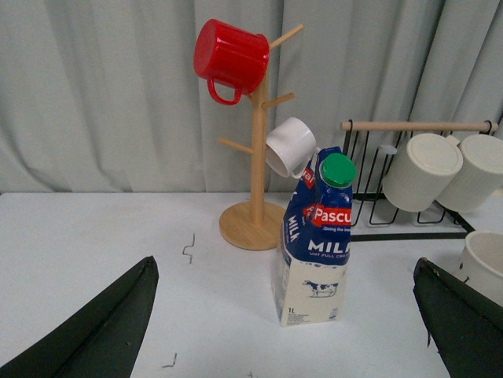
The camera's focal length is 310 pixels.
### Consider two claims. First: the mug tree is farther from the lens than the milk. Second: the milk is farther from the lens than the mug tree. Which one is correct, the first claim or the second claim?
the first claim

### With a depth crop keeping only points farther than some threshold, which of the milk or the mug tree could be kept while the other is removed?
the mug tree

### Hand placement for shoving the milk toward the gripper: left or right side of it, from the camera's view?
right

